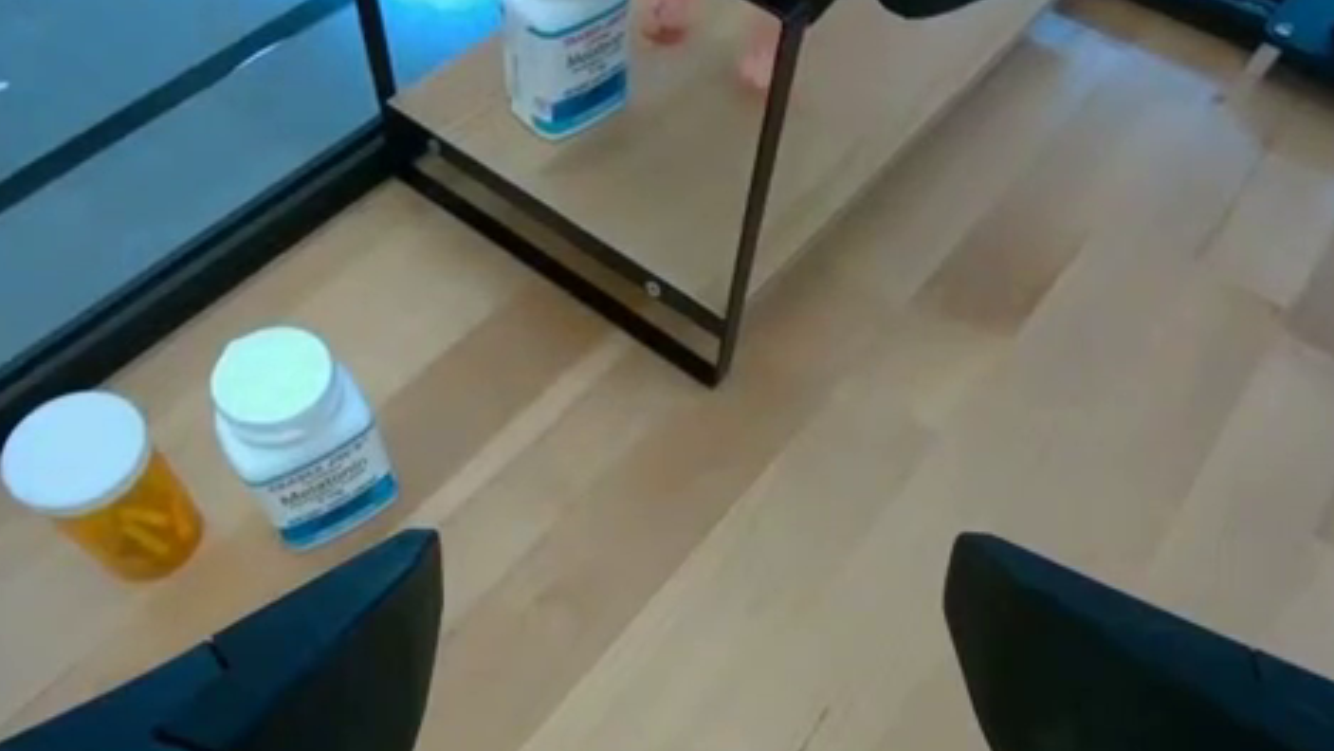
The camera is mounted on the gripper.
[request] Before I pick it up, is the white bottle near [297, 433] wider than 0.81 inches?
[reply] Yes
[request] Depth reading at the orange bottle near [106, 485]? No need to be exact. Spell it out.
[reply] Twelve inches
